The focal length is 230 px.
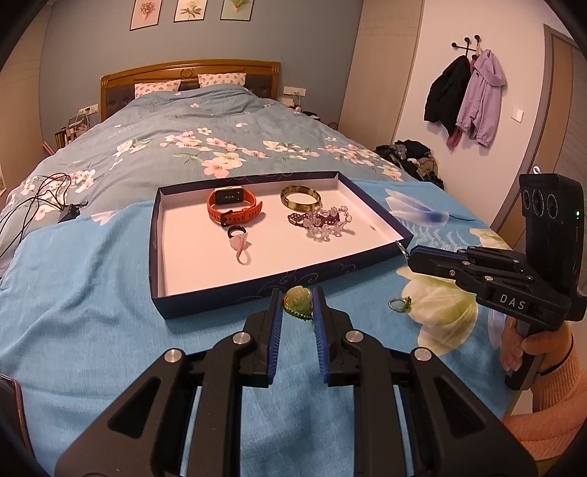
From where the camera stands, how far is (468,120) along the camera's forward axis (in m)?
1.03

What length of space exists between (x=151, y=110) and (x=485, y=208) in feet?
7.97

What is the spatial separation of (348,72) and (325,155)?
84.29 inches

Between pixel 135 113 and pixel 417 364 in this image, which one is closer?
pixel 417 364

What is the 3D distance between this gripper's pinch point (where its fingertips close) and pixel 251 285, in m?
0.06

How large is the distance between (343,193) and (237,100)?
1.57 m

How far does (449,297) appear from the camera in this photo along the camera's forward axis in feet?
0.75

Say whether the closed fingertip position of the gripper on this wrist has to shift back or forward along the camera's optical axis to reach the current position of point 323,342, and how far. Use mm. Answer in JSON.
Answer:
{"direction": "back", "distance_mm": 52}

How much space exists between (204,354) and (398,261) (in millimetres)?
262

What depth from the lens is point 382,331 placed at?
7.48 inches

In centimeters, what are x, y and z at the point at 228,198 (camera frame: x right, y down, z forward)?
(-9.3, -5.3, 30.1)

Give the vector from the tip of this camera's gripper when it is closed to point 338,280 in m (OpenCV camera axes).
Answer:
(0.045, 0.011, 0.103)

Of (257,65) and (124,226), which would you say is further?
(257,65)

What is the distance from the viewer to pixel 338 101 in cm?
234.6

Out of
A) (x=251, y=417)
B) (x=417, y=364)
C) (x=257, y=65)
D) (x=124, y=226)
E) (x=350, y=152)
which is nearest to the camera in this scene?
(x=417, y=364)

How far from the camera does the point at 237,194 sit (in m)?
0.30

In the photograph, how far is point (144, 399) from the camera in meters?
0.04

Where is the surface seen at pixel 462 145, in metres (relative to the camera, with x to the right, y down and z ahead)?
(1.227, -0.675, 1.233)

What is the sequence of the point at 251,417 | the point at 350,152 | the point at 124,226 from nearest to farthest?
the point at 251,417 → the point at 124,226 → the point at 350,152

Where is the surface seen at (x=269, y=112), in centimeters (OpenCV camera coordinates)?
(-18.3, -87.1, 140.9)

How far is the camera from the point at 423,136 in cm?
154.2

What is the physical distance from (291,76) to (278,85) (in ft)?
0.57

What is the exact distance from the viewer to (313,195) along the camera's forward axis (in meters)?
0.36

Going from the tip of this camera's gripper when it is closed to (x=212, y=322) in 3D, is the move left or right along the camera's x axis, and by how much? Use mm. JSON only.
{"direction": "left", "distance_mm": 71}

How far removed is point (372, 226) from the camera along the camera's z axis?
0.32 meters

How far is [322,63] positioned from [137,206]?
8.412ft

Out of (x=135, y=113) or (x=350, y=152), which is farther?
(x=135, y=113)
